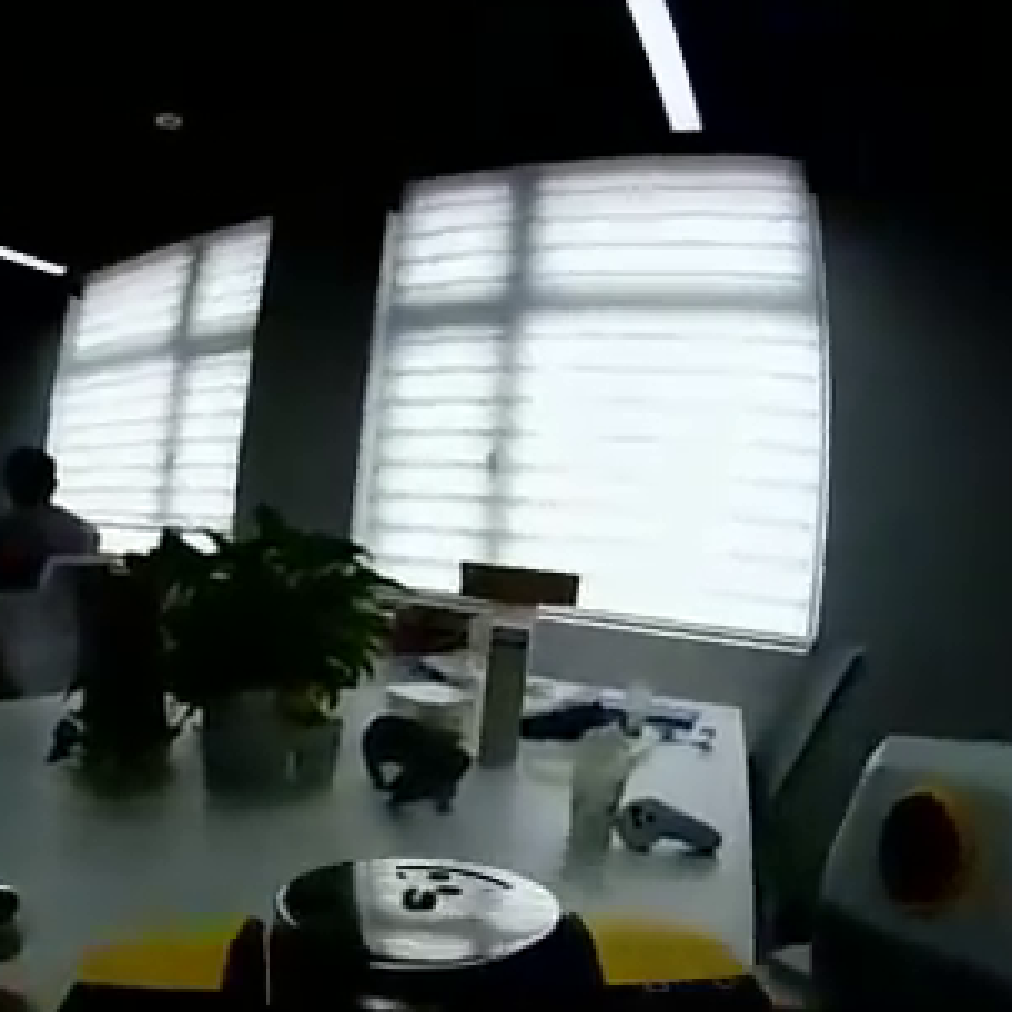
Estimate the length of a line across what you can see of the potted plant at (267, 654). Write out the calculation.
Physical size: about 30.7 cm
Endpoints: (167, 679), (384, 625)
Size in pixels = sqrt((384 - 167)^2 + (679 - 625)^2) = 224 px
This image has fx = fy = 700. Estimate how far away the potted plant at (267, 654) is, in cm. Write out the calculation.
Distance = focal length * physical size / size in pixels = 700 * 30.7 / 224 = 95.9 cm
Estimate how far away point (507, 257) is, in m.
2.431
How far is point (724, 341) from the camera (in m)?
2.082
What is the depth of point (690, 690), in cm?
216.6
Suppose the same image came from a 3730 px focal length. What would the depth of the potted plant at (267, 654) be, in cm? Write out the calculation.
Distance = focal length * physical size / size in pixels = 3730 * 30.7 / 224 = 511.2 cm
